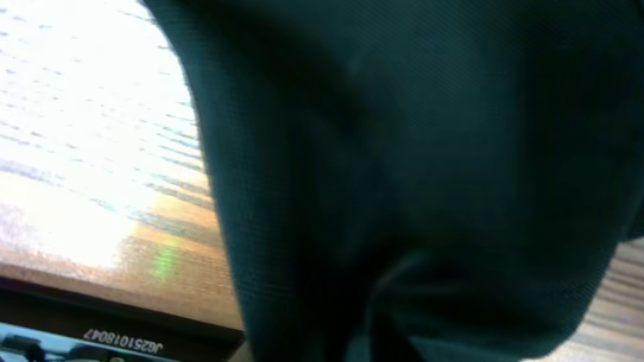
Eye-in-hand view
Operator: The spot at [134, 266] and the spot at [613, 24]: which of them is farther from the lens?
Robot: The spot at [134, 266].
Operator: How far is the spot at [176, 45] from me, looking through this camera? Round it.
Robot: 10 cm.
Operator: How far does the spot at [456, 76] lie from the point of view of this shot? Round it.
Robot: 11 cm.
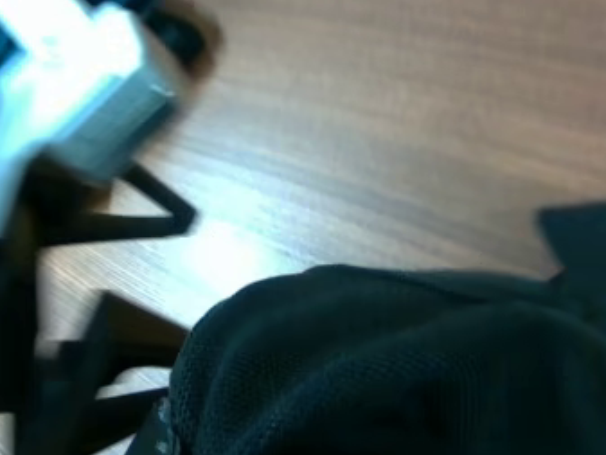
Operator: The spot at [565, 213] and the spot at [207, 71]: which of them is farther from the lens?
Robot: The spot at [207, 71].
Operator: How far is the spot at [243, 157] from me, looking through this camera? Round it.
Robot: 43 cm.
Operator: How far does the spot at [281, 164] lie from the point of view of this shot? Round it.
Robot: 42 cm.
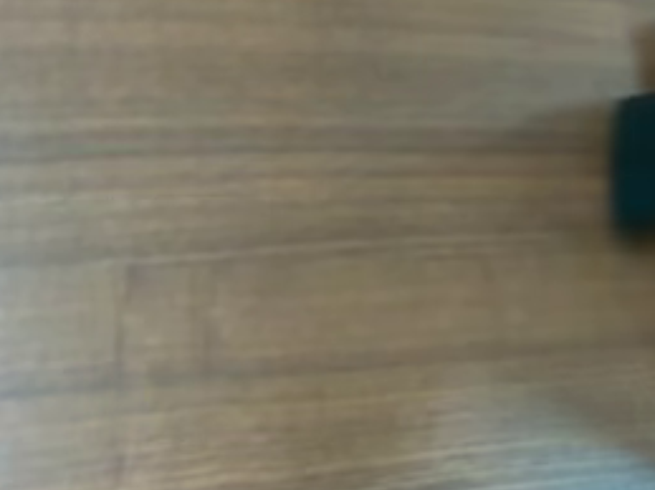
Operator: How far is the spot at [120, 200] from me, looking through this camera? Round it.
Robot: 36 cm.
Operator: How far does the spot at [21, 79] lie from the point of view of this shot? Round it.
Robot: 36 cm.
